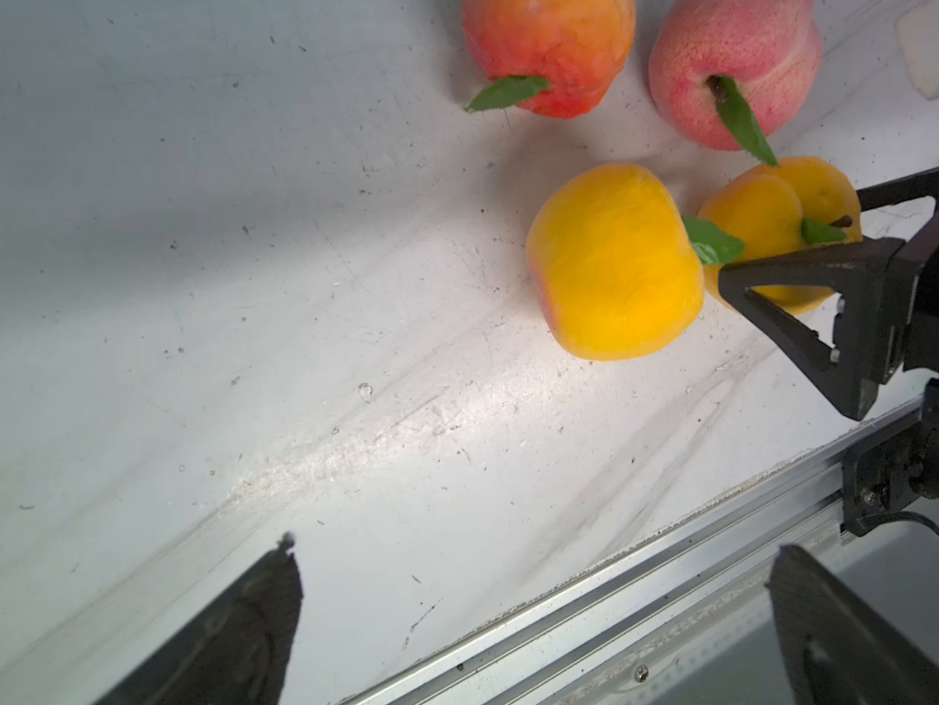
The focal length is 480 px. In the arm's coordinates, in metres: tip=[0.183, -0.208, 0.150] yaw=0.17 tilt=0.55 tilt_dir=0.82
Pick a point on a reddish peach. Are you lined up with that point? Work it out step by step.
Reddish peach: pixel (739, 27)
Where the gripper would land: (388, 376)
Error right in the picture ~ 0.131 m
Error up in the picture ~ 0.136 m
Picture right, in the arm's axes = (cos(yaw), sin(yaw)) = (cos(0.17), sin(0.17)) = (0.986, 0.169)
Picture up, in the arm's axes = (-sin(yaw), cos(yaw)) = (-0.169, 0.986)
Move = error right * picture right + error up * picture up = 0.131 * (0.986, 0.169) + 0.136 * (-0.169, 0.986) = (0.106, 0.156) m
Goal = tip + move = (0.183, -0.208) + (0.106, 0.156) = (0.289, -0.052) m
Distance to move = sqrt(0.106**2 + 0.156**2) = 0.189 m
Lined up (within 0.02 m)? 0.189 >= 0.02, so no
